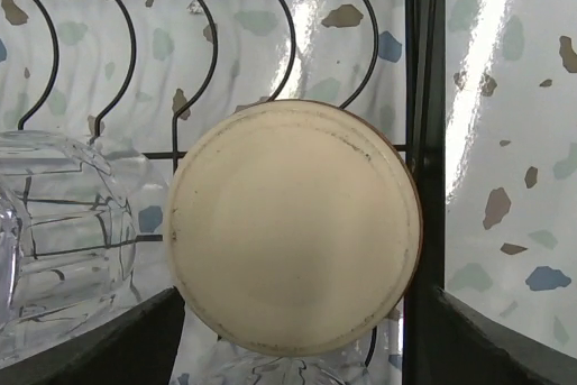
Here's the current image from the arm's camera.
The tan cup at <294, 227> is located five centimetres from the end effector's fingertips.
